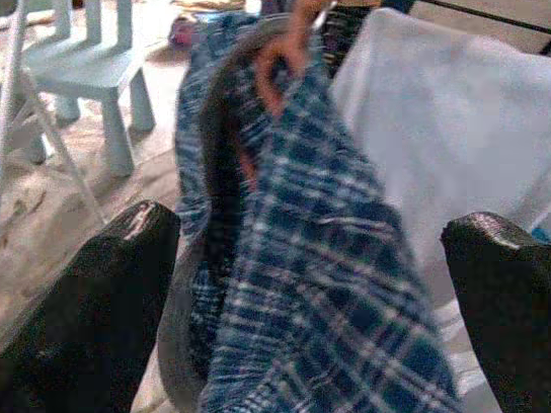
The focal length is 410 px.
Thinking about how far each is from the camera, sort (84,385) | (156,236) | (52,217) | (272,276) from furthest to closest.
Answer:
(52,217) > (272,276) > (156,236) > (84,385)

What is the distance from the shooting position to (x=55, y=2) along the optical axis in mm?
1137

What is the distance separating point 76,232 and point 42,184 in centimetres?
21.0

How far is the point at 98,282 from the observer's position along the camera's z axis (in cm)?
6.5

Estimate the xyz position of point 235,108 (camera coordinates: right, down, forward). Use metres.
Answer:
(-0.023, -0.057, 0.240)

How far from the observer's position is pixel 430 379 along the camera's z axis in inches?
6.13

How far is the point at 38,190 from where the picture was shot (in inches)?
43.72

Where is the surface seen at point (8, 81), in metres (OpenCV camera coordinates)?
(-0.417, -0.195, 0.638)

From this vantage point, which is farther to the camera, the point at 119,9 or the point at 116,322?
the point at 119,9

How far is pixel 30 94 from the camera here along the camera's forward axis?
27.08 inches

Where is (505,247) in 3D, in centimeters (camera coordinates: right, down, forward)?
(4.3, 0.8, 7.8)

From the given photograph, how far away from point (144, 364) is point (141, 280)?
0.02m

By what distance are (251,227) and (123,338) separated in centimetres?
13.3

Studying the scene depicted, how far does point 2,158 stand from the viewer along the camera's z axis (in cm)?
67.3

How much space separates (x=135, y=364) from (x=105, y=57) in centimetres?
120.7

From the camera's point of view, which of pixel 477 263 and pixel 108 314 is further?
pixel 477 263

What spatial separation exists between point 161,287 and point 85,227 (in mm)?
1068

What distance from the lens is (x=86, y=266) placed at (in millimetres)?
68

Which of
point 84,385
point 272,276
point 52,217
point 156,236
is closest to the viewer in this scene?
point 84,385

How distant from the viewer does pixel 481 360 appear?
89 mm

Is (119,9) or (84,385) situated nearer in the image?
(84,385)

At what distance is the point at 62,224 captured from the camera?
104.4 centimetres
